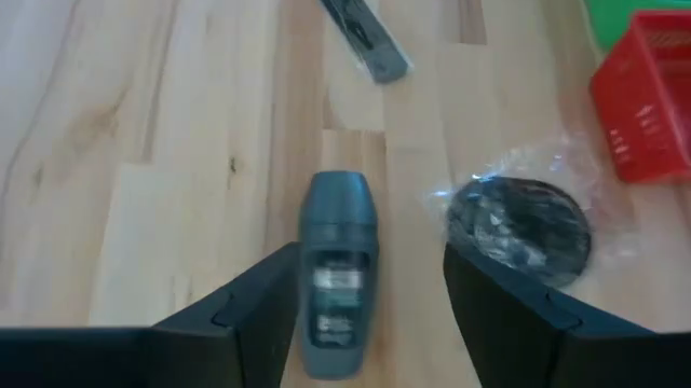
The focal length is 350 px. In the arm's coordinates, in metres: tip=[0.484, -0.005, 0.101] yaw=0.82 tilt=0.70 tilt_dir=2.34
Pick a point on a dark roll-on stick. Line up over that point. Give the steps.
Dark roll-on stick: at (337, 271)
Spot straight below the gripper: (362, 284)
Error right in the picture ~ -0.013 m
Error up in the picture ~ 0.007 m
Picture right, in the arm's axes = (cos(yaw), sin(yaw)) = (cos(0.82), sin(0.82)) = (0.682, 0.731)
Picture up, in the arm's axes = (-sin(yaw), cos(yaw)) = (-0.731, 0.682)
Move = error right * picture right + error up * picture up = -0.013 * (0.682, 0.731) + 0.007 * (-0.731, 0.682) = (-0.014, -0.005) m
Goal = tip + move = (0.484, -0.005) + (-0.014, -0.005) = (0.470, -0.010) m
Length of the move = sqrt((-0.014)**2 + (-0.005)**2) = 0.015 m
Lined up before moving (within 0.02 m)? 0.015 < 0.02, so yes
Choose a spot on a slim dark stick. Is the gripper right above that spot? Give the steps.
Slim dark stick: at (362, 42)
Spot straight below the gripper: (362, 284)
Error right in the picture ~ 0.004 m
Error up in the picture ~ 0.183 m
Picture right, in the arm's axes = (cos(yaw), sin(yaw)) = (cos(0.82), sin(0.82)) = (0.682, 0.731)
Picture up, in the arm's axes = (-sin(yaw), cos(yaw)) = (-0.731, 0.682)
Move = error right * picture right + error up * picture up = 0.004 * (0.682, 0.731) + 0.183 * (-0.731, 0.682) = (-0.131, 0.128) m
Goal = tip + move = (0.484, -0.005) + (-0.131, 0.128) = (0.353, 0.123) m
Length of the move = sqrt((-0.131)**2 + 0.128**2) = 0.183 m
Lined up (within 0.02 m)? 0.183 >= 0.02, so no
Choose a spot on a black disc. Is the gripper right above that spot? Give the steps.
Black disc: at (520, 220)
Spot straight below the gripper: (362, 284)
Error right in the picture ~ 0.107 m
Error up in the picture ~ 0.045 m
Picture right, in the arm's axes = (cos(yaw), sin(yaw)) = (cos(0.82), sin(0.82)) = (0.682, 0.731)
Picture up, in the arm's axes = (-sin(yaw), cos(yaw)) = (-0.731, 0.682)
Move = error right * picture right + error up * picture up = 0.107 * (0.682, 0.731) + 0.045 * (-0.731, 0.682) = (0.040, 0.109) m
Goal = tip + move = (0.484, -0.005) + (0.040, 0.109) = (0.524, 0.104) m
Length of the move = sqrt(0.040**2 + 0.109**2) = 0.116 m
Lined up (within 0.02 m)? 0.116 >= 0.02, so no
